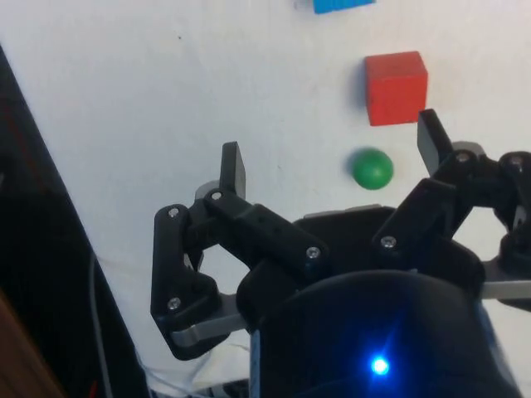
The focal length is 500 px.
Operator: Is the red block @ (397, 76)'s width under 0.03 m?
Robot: No
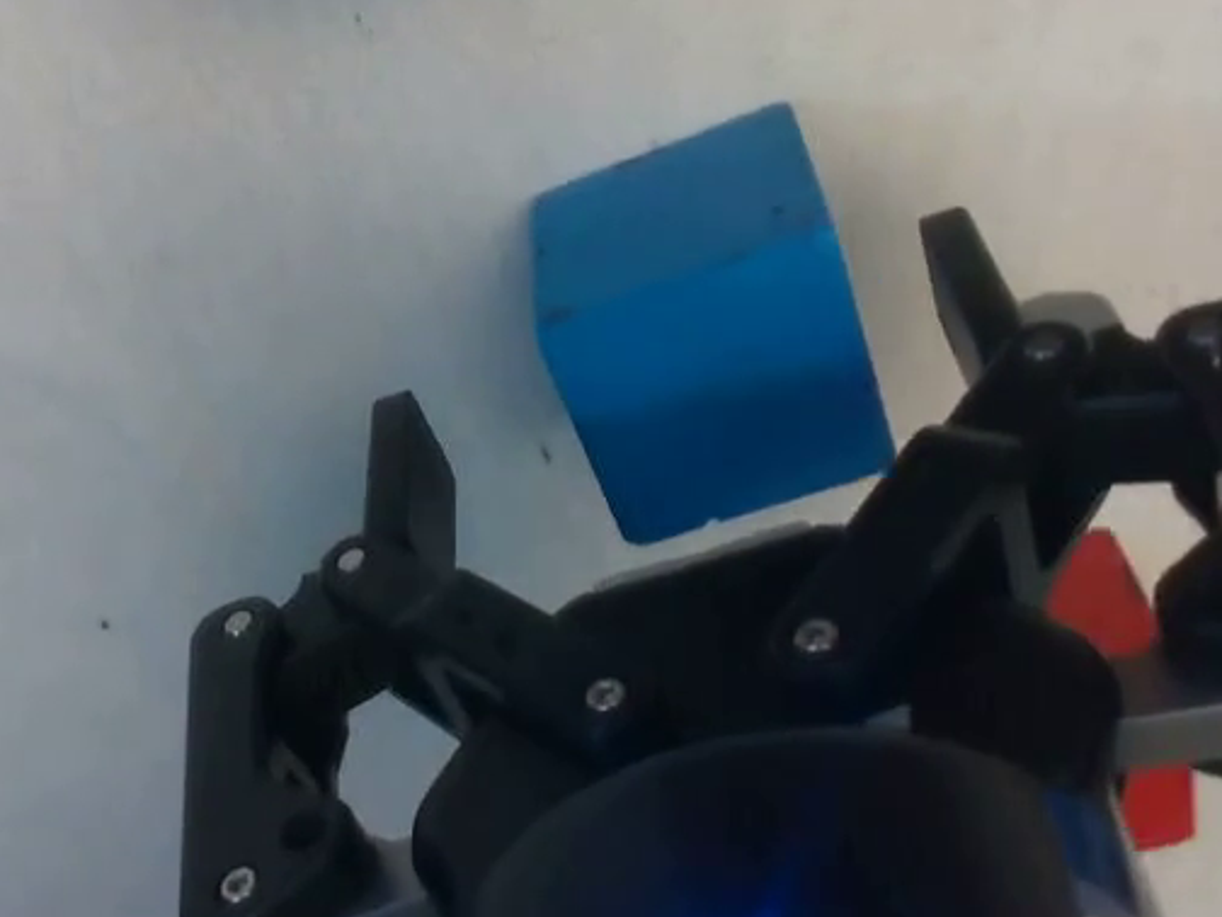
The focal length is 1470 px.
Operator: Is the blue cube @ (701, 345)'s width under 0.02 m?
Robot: No
